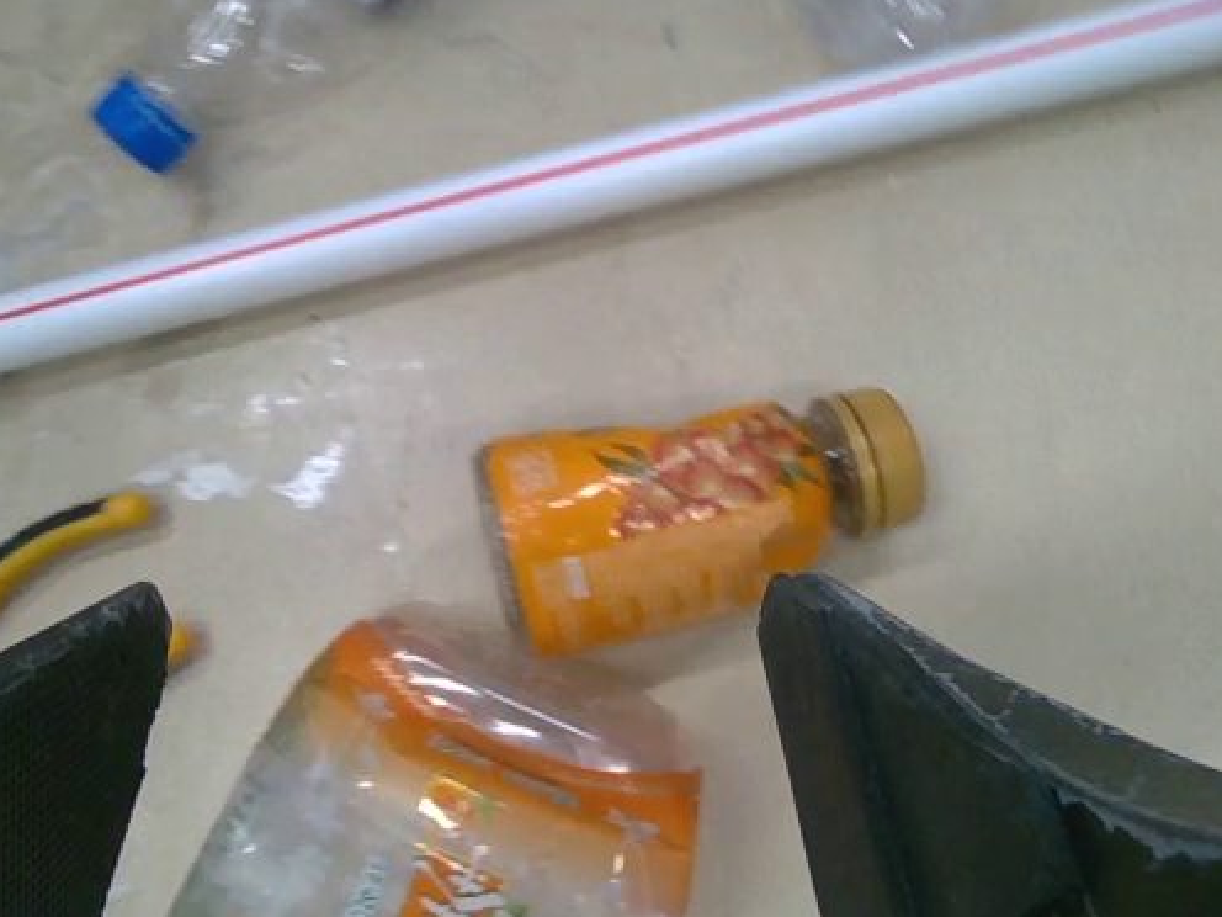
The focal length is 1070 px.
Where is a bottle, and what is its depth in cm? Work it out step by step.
Pixel: (649, 521)
Edge pixels: (499, 553), (925, 482)
Apparent span = sqrt((925 - 499)**2 + (553 - 482)**2) = 432 px
Actual span ~ 11.6 cm
Distance = focal length * actual span / apparent span = 1070 * 11.6 / 432 = 28.7 cm
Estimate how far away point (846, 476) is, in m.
0.284
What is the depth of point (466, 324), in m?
0.349
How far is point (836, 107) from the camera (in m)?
0.327
